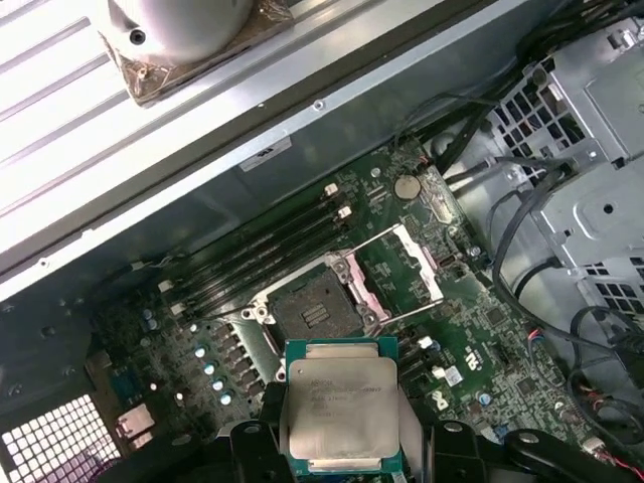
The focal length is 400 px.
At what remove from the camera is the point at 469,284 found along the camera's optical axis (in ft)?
1.03

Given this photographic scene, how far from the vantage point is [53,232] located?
17.2cm

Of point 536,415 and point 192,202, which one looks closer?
point 192,202

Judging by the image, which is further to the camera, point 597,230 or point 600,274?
point 600,274

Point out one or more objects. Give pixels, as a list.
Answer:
- cpu cover (421,265)

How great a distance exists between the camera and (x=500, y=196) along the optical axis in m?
0.34

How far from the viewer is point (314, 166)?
287 mm

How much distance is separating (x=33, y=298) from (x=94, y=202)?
0.09 metres

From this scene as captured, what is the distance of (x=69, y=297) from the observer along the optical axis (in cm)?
25.4

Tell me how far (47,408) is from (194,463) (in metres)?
0.20

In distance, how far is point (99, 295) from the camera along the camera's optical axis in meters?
0.28

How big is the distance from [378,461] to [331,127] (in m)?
0.17

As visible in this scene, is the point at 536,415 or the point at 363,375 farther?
the point at 536,415

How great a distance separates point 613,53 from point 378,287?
0.21 metres

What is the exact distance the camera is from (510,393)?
0.31 meters

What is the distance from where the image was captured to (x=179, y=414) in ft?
1.02

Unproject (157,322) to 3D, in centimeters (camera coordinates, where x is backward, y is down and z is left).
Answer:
(-31.6, 6.1, 12.9)

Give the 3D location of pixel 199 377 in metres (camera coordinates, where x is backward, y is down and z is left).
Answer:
(-0.313, 0.104, 0.094)
